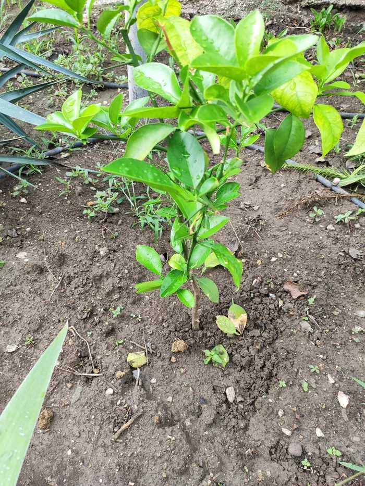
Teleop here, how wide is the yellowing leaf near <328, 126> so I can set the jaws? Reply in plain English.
Looks like 3.4 centimetres.
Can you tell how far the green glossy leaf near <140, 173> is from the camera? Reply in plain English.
Maybe 46.5 centimetres.
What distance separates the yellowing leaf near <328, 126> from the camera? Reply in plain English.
50.9 centimetres or so.
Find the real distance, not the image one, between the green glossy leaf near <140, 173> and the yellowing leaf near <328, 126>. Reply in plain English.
Around 25.9 centimetres, point to point.
